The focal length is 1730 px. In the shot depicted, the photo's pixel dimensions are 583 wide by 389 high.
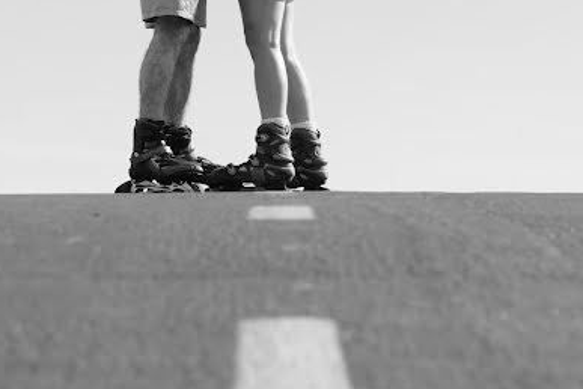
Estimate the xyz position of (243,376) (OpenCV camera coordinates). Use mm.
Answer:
(-79, 296, 2855)

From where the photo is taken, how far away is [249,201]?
210 inches

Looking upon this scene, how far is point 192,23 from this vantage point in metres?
8.09

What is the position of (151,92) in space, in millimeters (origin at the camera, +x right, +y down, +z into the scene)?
(-646, -469, 7989)

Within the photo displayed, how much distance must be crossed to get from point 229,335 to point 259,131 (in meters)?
4.97

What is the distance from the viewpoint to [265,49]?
8.10 meters

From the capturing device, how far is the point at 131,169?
315 inches

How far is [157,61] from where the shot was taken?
8004 millimetres

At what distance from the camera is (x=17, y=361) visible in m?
2.99

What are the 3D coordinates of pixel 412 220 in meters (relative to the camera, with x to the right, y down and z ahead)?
(0.31, 0.07, 4.49)

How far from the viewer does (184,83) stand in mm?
8202

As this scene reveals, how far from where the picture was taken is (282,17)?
821cm

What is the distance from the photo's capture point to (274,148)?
26.3 ft
